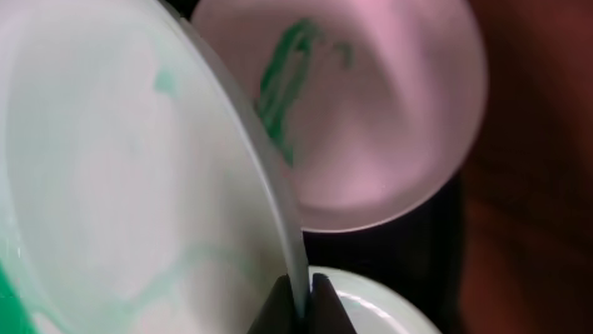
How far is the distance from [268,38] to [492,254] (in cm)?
21.3

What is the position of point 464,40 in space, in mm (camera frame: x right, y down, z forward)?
(105, -79, 252)

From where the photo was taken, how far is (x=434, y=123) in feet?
0.846

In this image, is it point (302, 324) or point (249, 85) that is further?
point (249, 85)

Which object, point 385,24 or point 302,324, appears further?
point 385,24

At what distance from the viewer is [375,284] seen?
0.835 feet

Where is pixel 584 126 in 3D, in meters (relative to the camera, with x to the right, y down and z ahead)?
(0.212, -0.029, 0.295)

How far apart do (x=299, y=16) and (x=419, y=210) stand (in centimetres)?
15.5

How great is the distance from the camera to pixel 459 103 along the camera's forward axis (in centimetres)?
25.4

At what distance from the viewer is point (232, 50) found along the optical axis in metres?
0.272

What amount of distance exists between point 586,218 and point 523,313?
82 millimetres

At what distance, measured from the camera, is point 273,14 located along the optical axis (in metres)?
0.275

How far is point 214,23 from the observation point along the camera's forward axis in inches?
10.54

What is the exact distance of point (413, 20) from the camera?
25.9 cm

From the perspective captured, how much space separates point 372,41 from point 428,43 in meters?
0.036

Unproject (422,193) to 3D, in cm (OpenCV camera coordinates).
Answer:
(7.8, 1.6, 25.1)

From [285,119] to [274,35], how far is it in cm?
5.9

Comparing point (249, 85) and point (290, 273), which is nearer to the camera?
point (290, 273)

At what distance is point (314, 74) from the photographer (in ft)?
0.904

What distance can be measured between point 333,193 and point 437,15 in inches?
5.13

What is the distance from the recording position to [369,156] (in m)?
0.264
